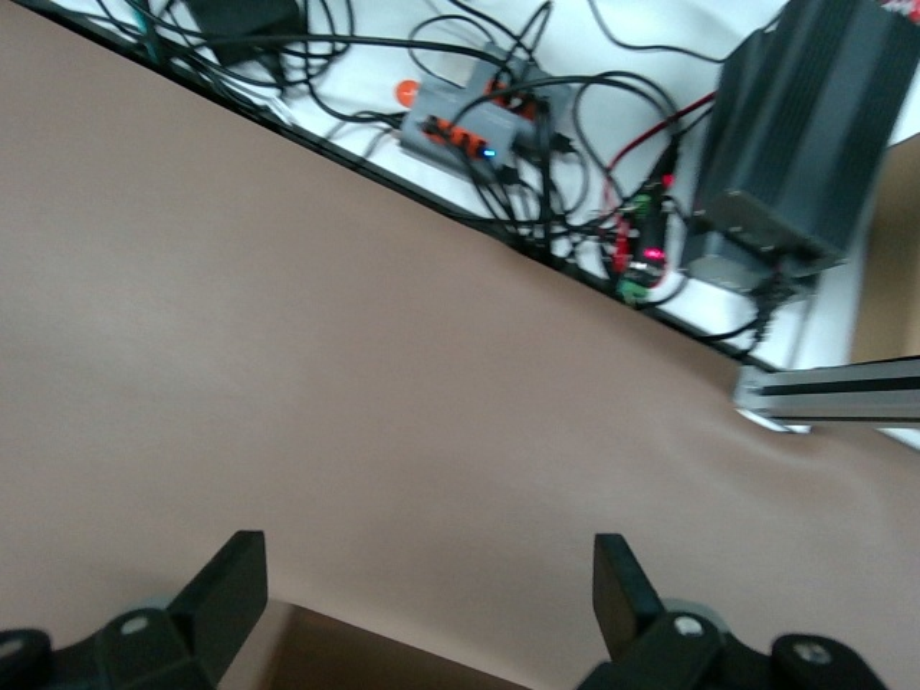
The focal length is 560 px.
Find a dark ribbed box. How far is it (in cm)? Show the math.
Position in the image: (798, 130)
Edges: (717, 101), (883, 155)
Span in the image = sqrt((883 - 717)^2 + (155 - 101)^2) = 175 px
Actual span: about 15.0 cm
Distance = focal length * actual span / span in the image = 560 * 15.0 / 175 = 48.0 cm
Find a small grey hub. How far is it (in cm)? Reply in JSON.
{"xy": [467, 127], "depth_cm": 49.1}
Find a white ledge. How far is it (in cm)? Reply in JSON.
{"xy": [605, 43], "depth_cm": 56.5}
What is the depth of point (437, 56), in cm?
52.6
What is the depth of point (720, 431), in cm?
53.7
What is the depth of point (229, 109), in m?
0.496
